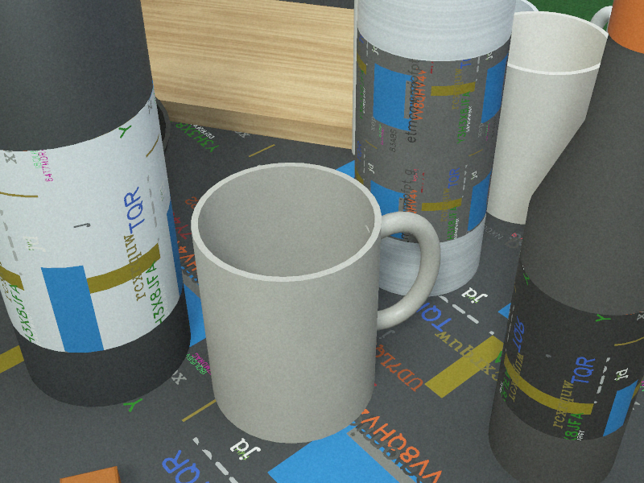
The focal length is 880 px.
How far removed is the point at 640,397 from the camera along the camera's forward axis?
444mm

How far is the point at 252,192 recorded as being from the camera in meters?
0.423

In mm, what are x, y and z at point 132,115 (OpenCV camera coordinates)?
(-78, -52, 360)

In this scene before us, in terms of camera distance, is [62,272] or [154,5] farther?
[154,5]

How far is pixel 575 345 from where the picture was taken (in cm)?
34.1

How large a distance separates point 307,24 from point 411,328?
1.117 ft

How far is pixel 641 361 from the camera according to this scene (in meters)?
0.353

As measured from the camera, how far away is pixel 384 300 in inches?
19.66

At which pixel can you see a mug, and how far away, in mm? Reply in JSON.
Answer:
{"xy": [302, 325], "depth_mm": 373}

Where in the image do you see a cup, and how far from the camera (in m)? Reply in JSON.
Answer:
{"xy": [541, 103], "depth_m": 0.484}

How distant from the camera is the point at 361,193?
1.324ft

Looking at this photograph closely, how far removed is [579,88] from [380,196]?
0.125 m

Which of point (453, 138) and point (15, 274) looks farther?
point (453, 138)

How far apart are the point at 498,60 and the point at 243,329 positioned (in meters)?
0.176

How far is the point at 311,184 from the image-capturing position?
1.388ft

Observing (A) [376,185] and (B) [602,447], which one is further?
(A) [376,185]

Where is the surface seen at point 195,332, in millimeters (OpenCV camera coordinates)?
(-70, 50, 482)

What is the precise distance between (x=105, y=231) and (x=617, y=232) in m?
0.209

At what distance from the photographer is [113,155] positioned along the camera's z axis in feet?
1.180
